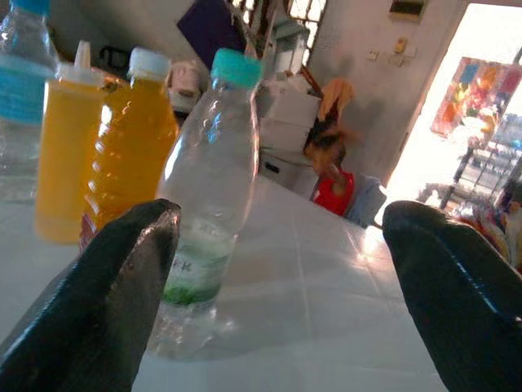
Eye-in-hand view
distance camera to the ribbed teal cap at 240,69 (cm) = 19.2
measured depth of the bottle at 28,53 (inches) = 12.5
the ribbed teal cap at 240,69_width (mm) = 17
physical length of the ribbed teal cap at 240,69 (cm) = 2.9
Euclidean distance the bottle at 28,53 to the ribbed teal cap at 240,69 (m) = 0.254
